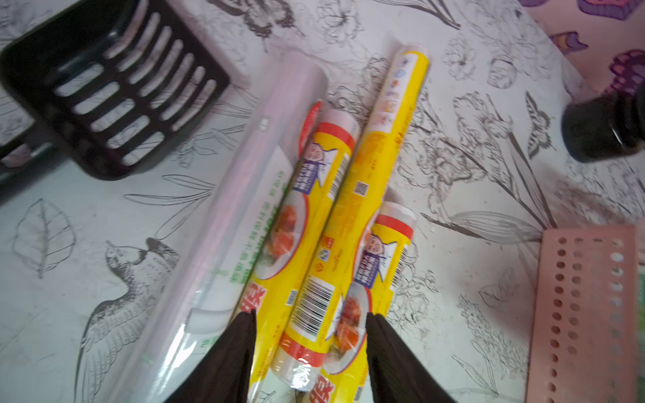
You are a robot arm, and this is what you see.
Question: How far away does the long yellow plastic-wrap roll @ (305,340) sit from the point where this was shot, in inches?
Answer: approx. 6.5 in

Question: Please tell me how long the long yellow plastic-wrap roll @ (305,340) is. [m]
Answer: approx. 0.303 m

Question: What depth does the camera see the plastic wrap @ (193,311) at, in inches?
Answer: approx. 5.5 in

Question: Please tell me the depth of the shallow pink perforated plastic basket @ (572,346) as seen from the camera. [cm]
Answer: approx. 24.9 cm

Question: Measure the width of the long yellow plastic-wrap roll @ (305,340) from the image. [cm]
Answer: approx. 3.6 cm

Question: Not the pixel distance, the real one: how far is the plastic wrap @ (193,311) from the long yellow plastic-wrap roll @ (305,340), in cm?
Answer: approx. 8.0 cm

